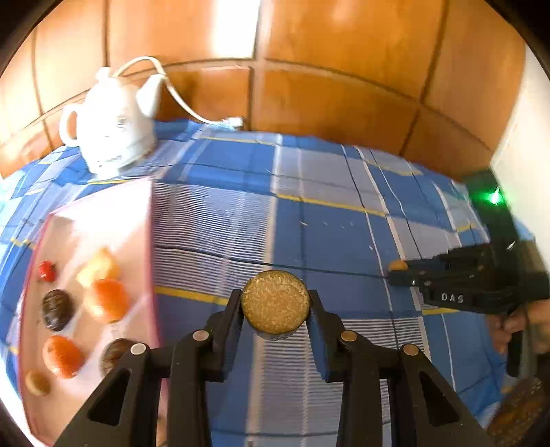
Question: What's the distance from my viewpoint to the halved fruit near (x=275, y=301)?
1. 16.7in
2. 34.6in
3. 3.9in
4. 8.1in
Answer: 3

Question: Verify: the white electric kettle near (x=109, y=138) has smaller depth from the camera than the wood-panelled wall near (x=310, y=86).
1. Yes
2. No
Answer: 1

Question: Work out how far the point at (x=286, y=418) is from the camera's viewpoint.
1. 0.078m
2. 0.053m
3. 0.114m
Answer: 3

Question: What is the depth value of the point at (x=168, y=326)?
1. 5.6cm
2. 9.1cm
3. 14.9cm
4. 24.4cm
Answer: 3

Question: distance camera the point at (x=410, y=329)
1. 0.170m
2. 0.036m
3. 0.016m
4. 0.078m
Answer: 1

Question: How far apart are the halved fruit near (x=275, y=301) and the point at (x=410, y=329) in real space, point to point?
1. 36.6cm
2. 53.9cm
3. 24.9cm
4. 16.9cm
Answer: 4

